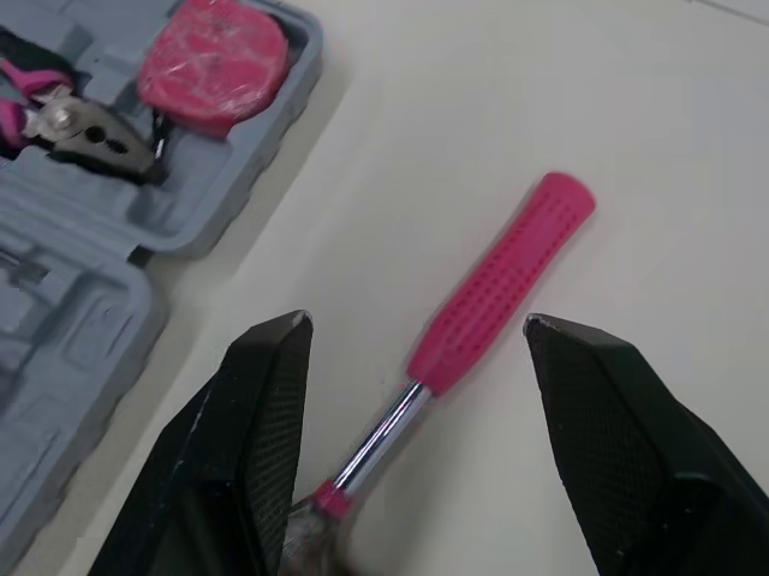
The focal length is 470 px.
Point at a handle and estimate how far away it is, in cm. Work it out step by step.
Pixel: (471, 321)
Edge pixels: (477, 266), (521, 300)
Apparent size = √((521 − 477)² + (300 − 266)²) = 56 px
Actual size ≈ 2.1 cm
Distance = focal length × actual size ÷ apparent size = 470 × 2.1 ÷ 56 = 17.6 cm
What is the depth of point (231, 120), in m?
0.184
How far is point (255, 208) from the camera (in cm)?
19.1
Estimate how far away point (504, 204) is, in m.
0.197
